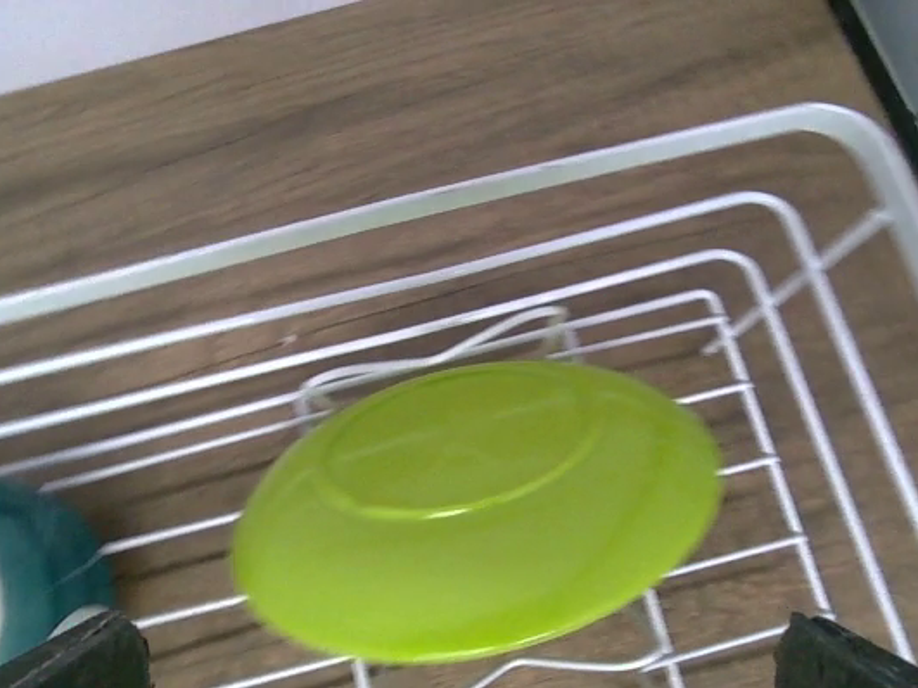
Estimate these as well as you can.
In the image, going from the green plate located at (486, 509) to the dish rack located at (576, 320), is the direction up or down?
A) up
B) down
-> A
gripper too close to the dish rack located at (576, 320). which way should it move sideways, left or right?
A) left
B) right
-> A
For the green plate located at (486, 509) to reach the dish rack located at (576, 320), which depth direction relative to the camera is needed: farther or closer?
A) farther
B) closer
-> A
